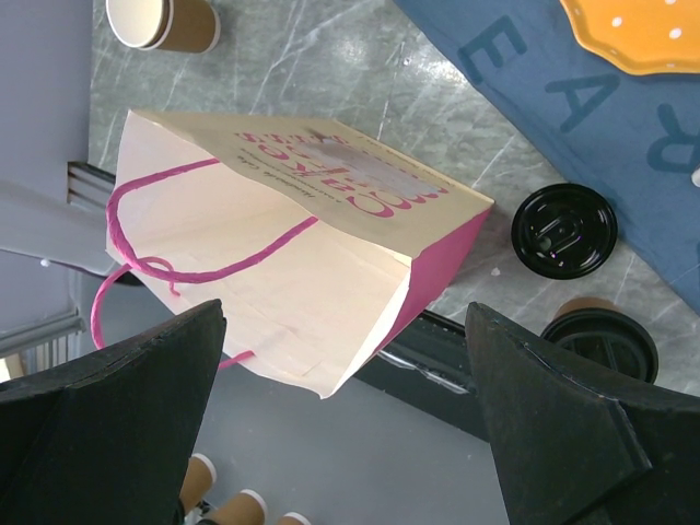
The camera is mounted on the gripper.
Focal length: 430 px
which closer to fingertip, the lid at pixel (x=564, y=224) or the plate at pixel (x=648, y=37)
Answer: The lid.
